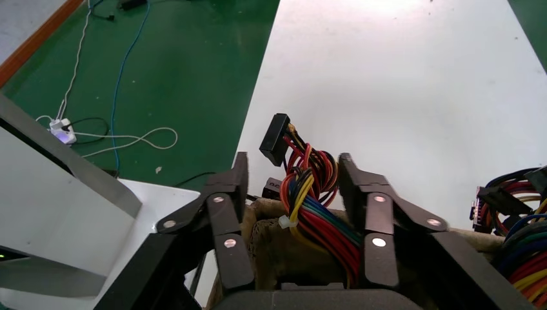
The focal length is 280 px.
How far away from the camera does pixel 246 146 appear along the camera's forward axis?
0.539 metres

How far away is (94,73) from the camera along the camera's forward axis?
2069 mm

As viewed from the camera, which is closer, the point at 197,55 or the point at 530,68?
the point at 530,68

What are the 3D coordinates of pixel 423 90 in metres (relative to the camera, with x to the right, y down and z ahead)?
(0.302, -0.139, 0.570)

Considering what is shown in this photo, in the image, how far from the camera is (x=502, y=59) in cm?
59.4

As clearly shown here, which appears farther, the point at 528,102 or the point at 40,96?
the point at 40,96

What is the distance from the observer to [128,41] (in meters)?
2.217

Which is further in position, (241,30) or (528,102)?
(241,30)

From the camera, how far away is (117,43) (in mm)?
2232

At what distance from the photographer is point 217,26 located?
2.175 metres

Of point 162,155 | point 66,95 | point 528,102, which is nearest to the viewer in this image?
point 528,102

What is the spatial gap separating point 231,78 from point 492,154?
1605 mm

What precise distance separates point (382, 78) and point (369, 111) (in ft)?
0.330

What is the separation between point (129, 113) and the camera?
1776 mm

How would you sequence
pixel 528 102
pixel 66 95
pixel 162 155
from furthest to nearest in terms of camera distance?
pixel 66 95
pixel 162 155
pixel 528 102

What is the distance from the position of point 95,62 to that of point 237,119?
4.407ft

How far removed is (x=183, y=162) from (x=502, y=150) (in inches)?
54.41

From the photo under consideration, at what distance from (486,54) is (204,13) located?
2198 millimetres

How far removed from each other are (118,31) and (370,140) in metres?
2.539

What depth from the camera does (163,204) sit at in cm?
98.7

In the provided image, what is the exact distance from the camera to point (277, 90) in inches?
24.16

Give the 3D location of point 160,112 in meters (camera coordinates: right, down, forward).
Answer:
(-0.719, -0.288, 1.753)

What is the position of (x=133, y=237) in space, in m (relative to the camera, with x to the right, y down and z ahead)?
(-0.467, 0.260, 0.919)
